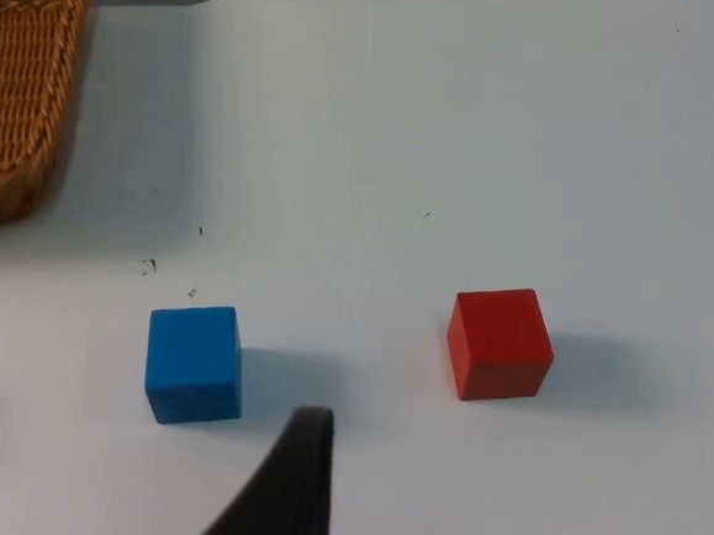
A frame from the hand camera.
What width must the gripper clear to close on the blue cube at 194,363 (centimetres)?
5.2 cm
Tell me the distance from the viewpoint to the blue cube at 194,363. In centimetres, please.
41.7 cm
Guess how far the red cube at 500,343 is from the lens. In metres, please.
0.431 m
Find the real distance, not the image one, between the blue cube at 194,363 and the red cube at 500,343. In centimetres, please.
17.3 cm
